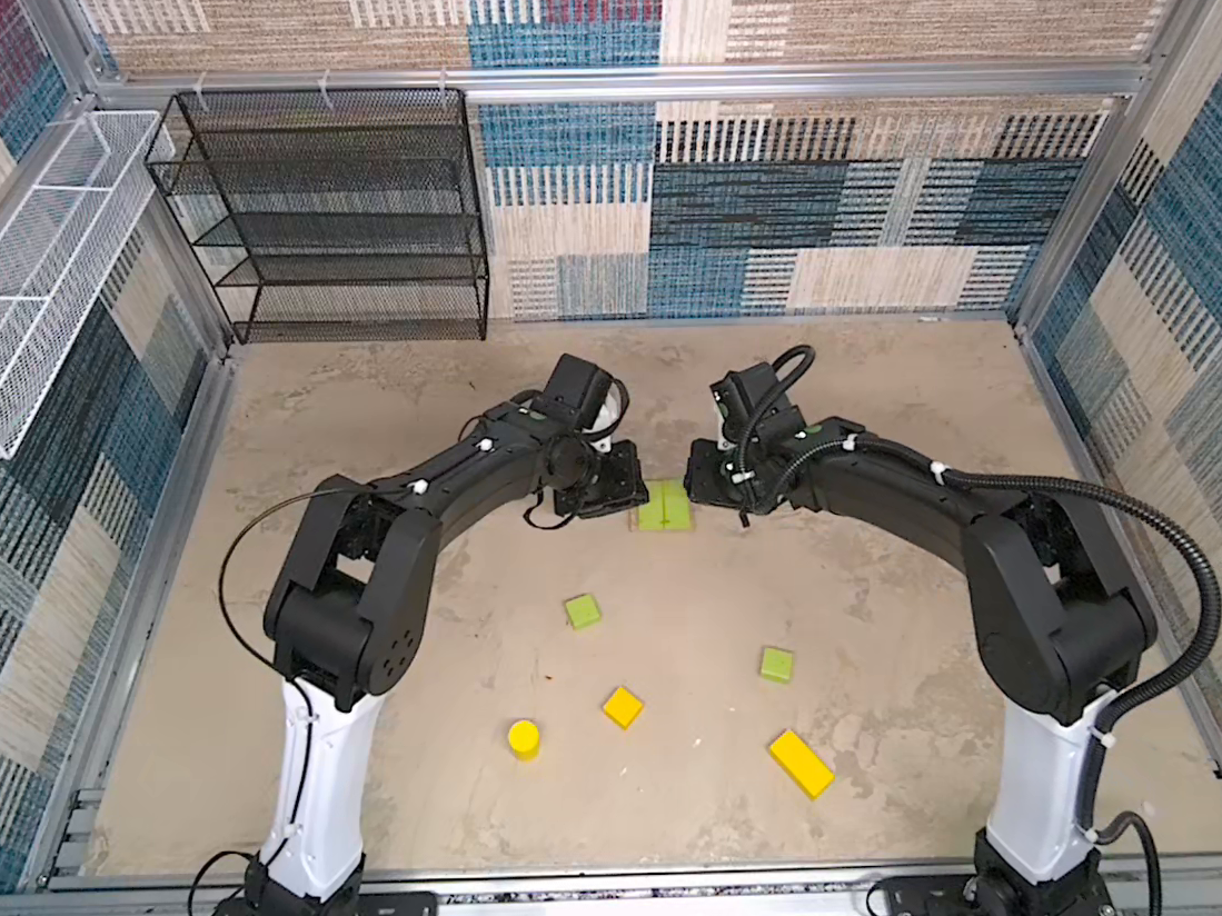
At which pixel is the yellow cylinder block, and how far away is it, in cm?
(526, 740), 83.9 cm
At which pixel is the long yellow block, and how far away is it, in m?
(790, 750), 0.846 m
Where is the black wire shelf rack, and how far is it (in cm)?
(314, 218), 112.6 cm
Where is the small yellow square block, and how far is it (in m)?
(623, 707), 0.874 m
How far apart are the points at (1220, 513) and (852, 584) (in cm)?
38.6
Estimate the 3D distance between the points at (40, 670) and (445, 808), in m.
0.439
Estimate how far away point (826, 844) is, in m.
0.798
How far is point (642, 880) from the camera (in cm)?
79.8
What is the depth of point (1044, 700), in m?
0.525
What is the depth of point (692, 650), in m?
0.922
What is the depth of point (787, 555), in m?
1.003
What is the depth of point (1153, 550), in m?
1.006
